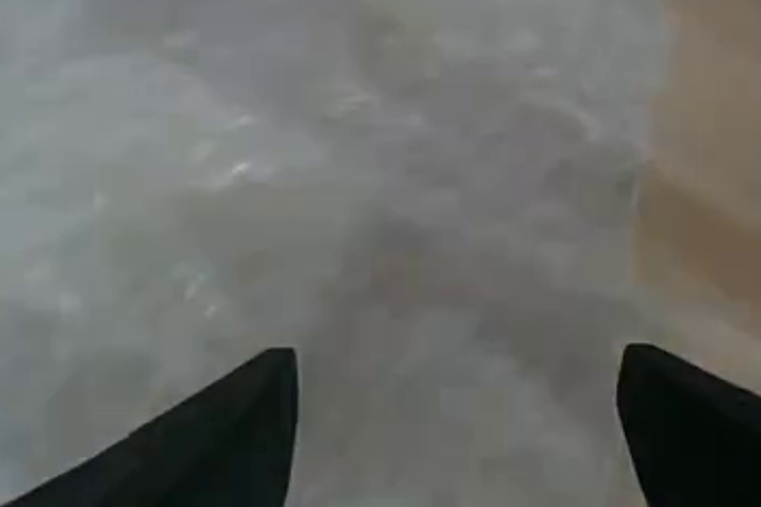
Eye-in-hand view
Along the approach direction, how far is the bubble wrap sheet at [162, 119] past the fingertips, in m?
Roughly 0.013 meters

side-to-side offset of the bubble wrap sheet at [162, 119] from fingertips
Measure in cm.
4.9 centimeters left

